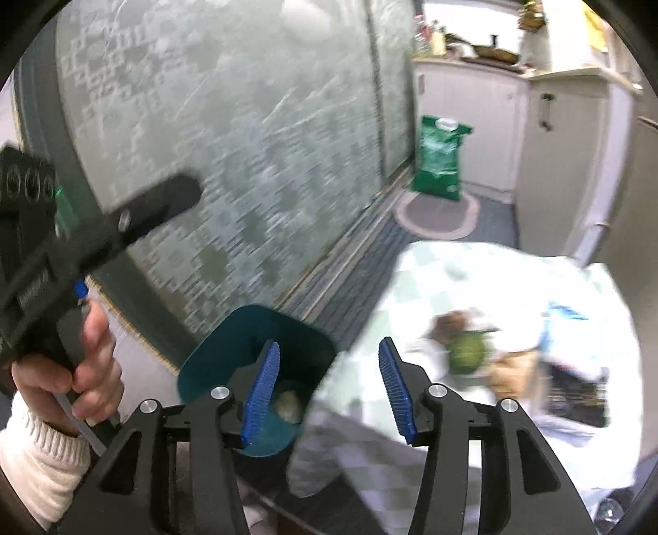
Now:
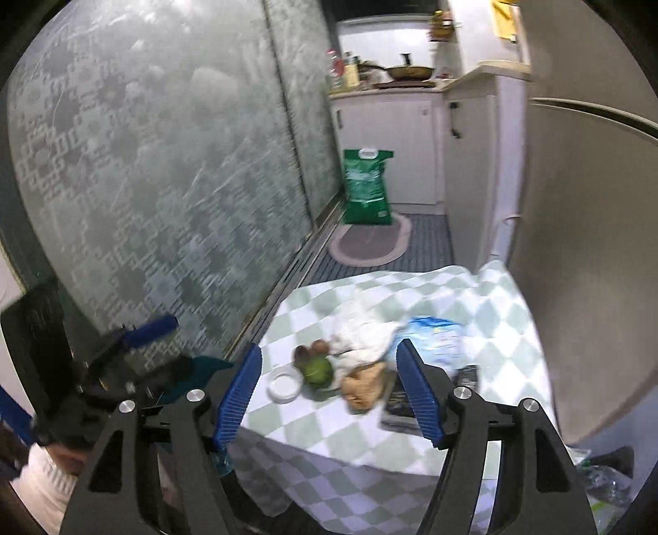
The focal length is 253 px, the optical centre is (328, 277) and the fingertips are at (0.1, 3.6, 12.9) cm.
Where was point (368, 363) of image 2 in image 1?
[522, 349]
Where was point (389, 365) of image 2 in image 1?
[544, 355]
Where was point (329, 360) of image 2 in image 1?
[479, 340]
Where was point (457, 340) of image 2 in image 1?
[593, 338]
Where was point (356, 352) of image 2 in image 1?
[504, 333]
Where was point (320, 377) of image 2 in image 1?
[473, 360]
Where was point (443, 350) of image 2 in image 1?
[583, 346]
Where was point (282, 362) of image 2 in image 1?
[412, 333]
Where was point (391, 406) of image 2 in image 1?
[551, 406]
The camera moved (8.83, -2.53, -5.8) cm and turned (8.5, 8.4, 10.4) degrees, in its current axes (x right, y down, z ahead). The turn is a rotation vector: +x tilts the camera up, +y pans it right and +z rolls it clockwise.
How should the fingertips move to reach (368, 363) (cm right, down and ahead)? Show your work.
Same point in image 1: (522, 349)
Lens distortion: too large to triangulate
Depth ≈ 19.9 cm
Right of the camera ≈ 3.3 cm
Down from the camera ≈ 7.1 cm
From the fingertips = (right, down, depth) − fingertips = (3.3, 7.1, 19.9) − (0.1, 3.6, 12.9) = (3.2, 3.5, 7.0) cm
Between the fingers? no
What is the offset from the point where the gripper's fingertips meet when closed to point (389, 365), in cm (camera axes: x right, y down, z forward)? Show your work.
Same point in image 1: (544, 355)
Lens distortion: too large to triangulate
Depth ≈ 18.8 cm
Right of the camera ≈ 4.9 cm
Down from the camera ≈ 7.0 cm
From the fingertips = (right, down, depth) − fingertips = (4.9, 7.0, 18.8) − (0.1, 3.6, 12.9) = (4.8, 3.4, 5.9) cm
Between the fingers? no
